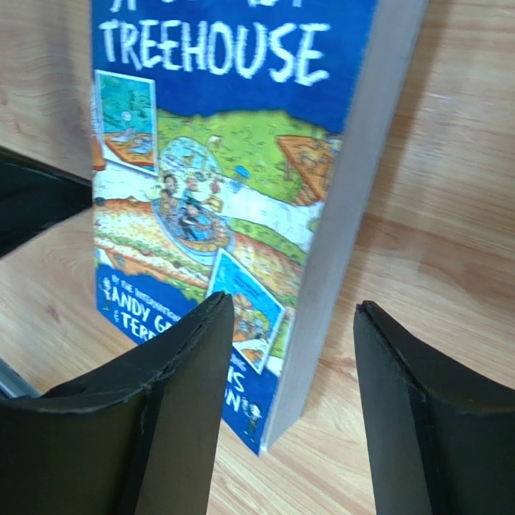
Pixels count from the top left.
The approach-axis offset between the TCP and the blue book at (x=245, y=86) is 2.2 inches.
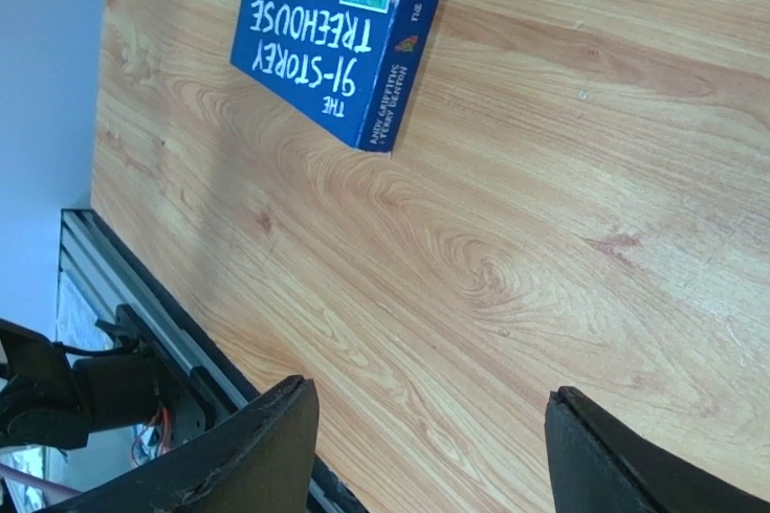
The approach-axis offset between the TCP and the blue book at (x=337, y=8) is 9.7 inches.
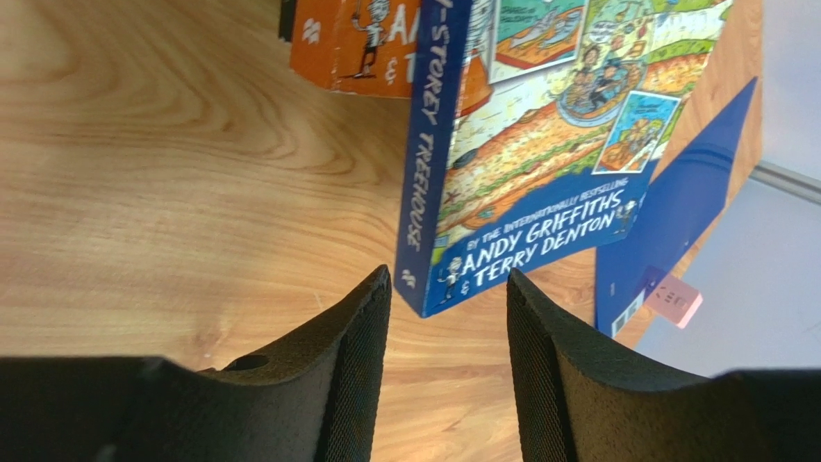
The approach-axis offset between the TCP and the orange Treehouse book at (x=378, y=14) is 1.4 inches.
